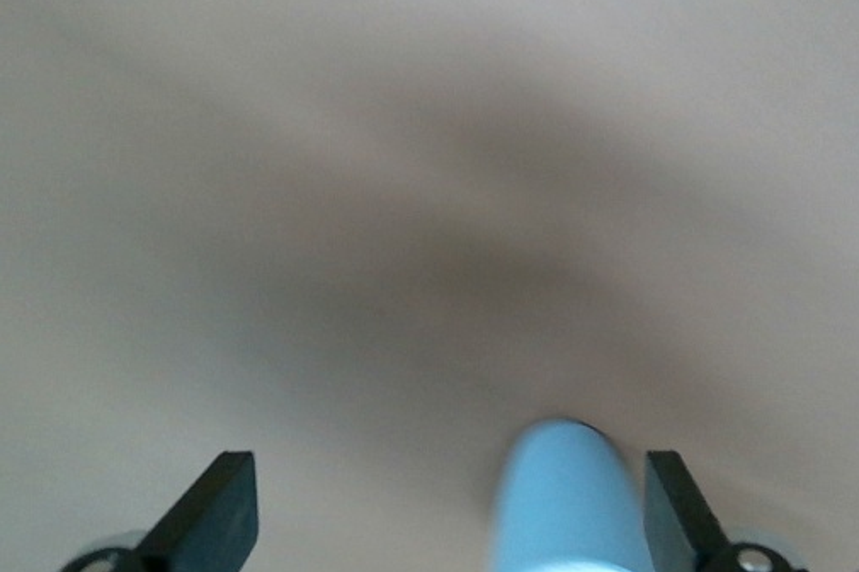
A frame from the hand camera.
fingers-to-upright cup at (565, 518) vertical offset, gripper frame (cm; positive means up): -7.1
fingers to the upright cup at (565, 518) forward along the tool axis (cm): 10.0
end effector lateral offset to the upright cup at (565, 518) (cm; positive means right): +4.0
